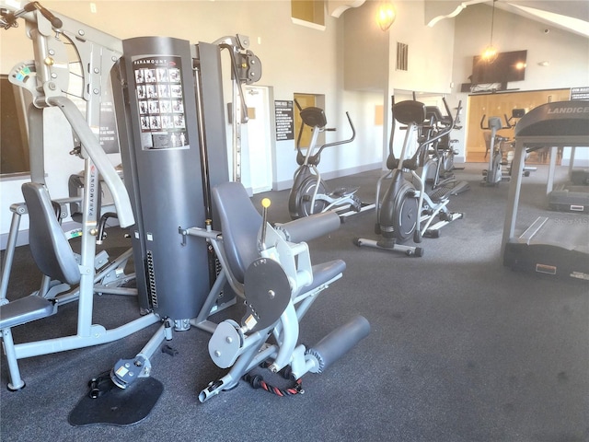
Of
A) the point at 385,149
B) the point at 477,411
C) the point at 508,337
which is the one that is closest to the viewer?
the point at 477,411

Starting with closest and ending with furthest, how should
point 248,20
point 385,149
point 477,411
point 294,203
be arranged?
point 477,411
point 294,203
point 248,20
point 385,149

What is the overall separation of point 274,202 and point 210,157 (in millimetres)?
4136

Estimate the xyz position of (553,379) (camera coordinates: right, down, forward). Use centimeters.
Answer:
(129, 79, 193)

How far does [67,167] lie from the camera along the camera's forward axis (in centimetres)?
464

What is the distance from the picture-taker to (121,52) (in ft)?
6.81

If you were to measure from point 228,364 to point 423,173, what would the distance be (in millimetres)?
3291

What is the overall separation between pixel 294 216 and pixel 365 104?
580cm

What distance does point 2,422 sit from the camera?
174cm

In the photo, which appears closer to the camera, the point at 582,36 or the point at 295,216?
the point at 295,216

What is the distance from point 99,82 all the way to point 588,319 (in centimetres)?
320

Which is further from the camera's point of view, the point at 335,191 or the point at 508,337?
the point at 335,191

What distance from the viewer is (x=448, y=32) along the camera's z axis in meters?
10.5

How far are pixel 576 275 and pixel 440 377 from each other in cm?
178

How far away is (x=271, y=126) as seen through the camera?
24.1ft

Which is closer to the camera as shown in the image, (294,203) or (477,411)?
(477,411)

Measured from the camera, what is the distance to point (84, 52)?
6.23ft

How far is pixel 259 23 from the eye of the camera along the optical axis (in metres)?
6.67

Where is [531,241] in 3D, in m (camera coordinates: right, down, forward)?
(1.98, 0.17, 3.25)

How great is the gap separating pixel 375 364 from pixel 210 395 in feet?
2.91

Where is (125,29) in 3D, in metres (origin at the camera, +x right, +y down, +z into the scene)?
(-2.18, -2.47, 5.03)

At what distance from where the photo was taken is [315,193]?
4.84 meters

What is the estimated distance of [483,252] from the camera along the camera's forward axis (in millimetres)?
3809
